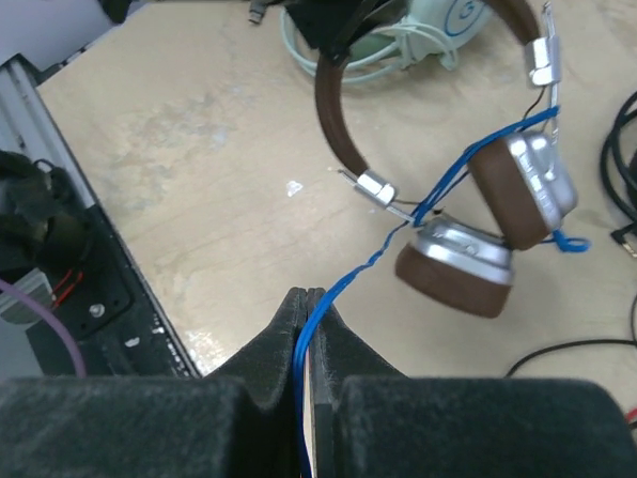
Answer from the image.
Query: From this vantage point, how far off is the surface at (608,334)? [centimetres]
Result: 38.4
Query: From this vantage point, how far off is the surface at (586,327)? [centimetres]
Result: 38.8
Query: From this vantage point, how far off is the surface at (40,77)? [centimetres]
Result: 61.0
